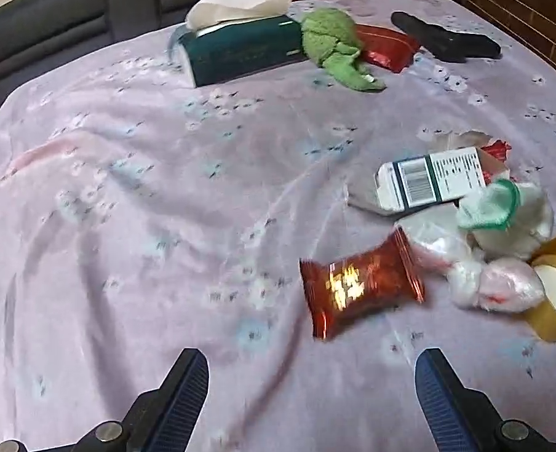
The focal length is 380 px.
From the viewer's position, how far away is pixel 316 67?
1.412 feet

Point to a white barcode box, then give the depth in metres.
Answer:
(431, 182), 0.250 metres

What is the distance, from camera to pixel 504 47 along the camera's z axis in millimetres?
462

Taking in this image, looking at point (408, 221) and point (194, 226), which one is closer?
point (408, 221)

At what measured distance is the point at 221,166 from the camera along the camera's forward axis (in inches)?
13.10

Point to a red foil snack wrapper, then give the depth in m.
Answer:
(361, 287), 0.212 m

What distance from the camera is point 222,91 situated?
16.10 inches

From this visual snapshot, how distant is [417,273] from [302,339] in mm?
82

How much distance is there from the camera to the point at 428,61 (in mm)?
421

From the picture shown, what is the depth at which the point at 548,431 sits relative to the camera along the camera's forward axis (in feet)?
0.531

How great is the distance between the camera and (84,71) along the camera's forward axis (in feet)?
1.711

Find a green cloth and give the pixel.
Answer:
[336, 43]

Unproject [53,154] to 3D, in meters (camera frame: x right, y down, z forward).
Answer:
(-0.264, -0.087, 0.383)

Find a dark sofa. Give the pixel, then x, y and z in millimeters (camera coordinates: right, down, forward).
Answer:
(69, 7), at (-810, -840, 1105)

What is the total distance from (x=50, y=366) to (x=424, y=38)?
1.865ft

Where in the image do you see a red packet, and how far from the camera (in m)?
[385,45], 0.433 m

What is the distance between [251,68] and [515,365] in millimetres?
408

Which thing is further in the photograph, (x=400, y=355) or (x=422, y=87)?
(x=422, y=87)

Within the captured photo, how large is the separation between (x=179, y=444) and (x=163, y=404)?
13mm

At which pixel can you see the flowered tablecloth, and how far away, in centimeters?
(129, 216), 30.5 centimeters

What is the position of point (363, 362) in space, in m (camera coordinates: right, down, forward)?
(0.050, 0.081, 0.211)

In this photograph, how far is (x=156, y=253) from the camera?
0.915 ft

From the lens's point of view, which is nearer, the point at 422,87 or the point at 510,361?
the point at 510,361
